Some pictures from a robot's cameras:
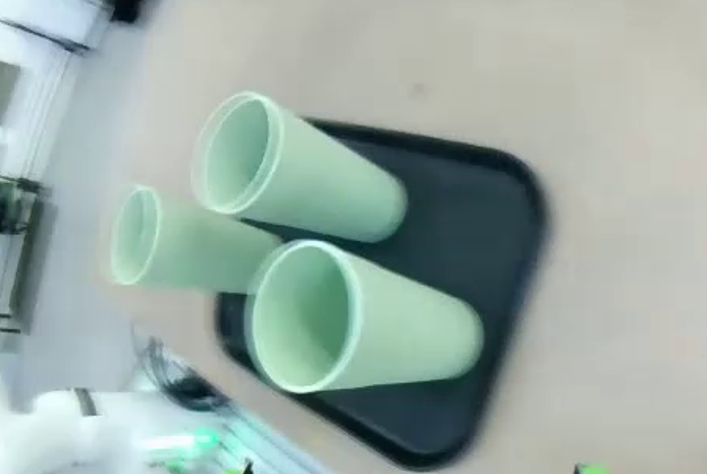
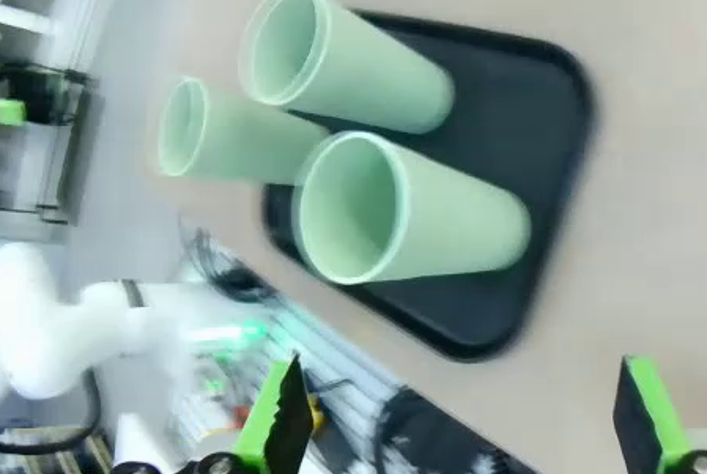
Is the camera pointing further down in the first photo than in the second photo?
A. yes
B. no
B. no
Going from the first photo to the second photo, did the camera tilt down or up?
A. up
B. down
B. down
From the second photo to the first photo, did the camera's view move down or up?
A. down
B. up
B. up
